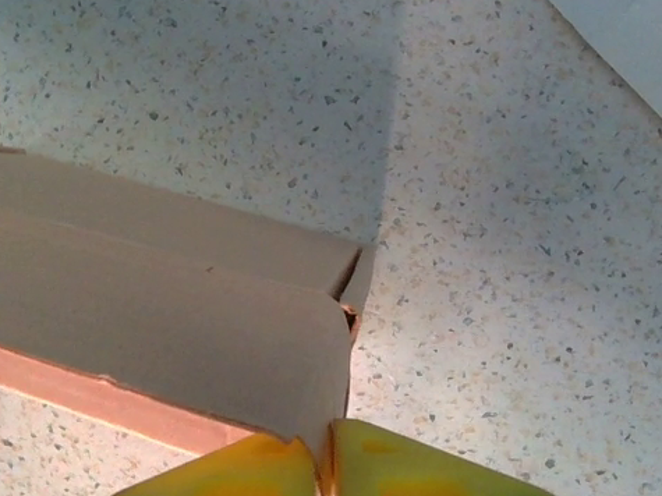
The separation between the fingertips and the box seen at (x=191, y=322) measures 3 cm.
